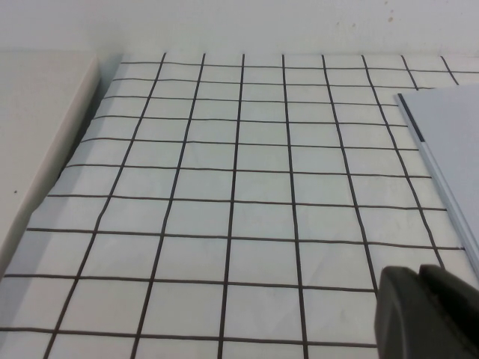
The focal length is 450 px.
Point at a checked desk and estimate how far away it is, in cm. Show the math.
Pixel: (225, 188)
Endpoints: (40, 206), (444, 206)
Size in the image = 444 - 40 = 404 px
Actual size: about 32.4 cm
Distance = focal length * actual size / size in the image = 450 * 32.4 / 404 = 36.1 cm
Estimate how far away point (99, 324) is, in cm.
28.5
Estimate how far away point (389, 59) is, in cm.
56.9
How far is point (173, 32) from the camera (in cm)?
56.9
